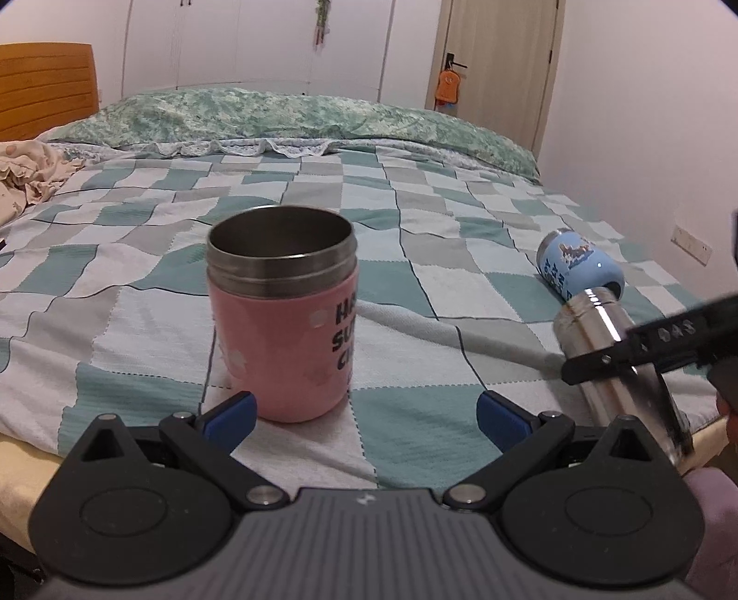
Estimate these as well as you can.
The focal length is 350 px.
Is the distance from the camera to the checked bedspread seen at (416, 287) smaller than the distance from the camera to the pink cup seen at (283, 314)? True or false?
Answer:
False.
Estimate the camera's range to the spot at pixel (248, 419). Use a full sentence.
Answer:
The camera is separated from the spot at pixel (248, 419) by 12.7 centimeters.
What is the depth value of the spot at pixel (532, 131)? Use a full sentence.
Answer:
The spot at pixel (532, 131) appears at a camera distance of 210.8 centimeters.
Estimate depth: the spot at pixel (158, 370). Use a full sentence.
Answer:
The distance from the camera to the spot at pixel (158, 370) is 20.5 centimeters.
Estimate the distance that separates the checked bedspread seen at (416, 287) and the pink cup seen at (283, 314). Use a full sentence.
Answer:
The real-world distance between the checked bedspread seen at (416, 287) and the pink cup seen at (283, 314) is approximately 22.5 centimeters.
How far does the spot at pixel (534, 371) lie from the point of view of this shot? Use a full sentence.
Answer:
Relative to the camera, the spot at pixel (534, 371) sits at a depth of 26.5 centimeters.
